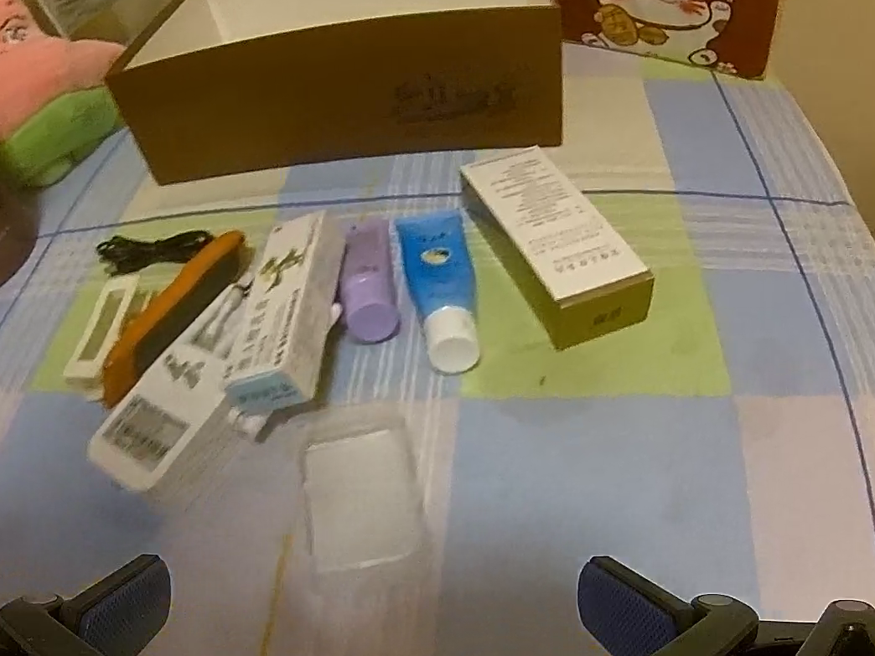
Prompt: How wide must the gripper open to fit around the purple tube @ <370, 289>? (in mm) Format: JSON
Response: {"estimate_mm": 32}

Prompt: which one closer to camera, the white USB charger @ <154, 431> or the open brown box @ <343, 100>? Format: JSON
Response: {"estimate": "white USB charger"}

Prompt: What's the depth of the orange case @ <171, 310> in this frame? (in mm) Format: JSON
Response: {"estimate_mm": 363}

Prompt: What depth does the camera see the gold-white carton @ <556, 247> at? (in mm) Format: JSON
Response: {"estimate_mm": 327}

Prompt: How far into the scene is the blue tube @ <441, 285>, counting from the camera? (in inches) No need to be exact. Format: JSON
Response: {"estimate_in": 14}

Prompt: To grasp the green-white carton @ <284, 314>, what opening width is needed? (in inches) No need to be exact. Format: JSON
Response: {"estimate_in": 2}

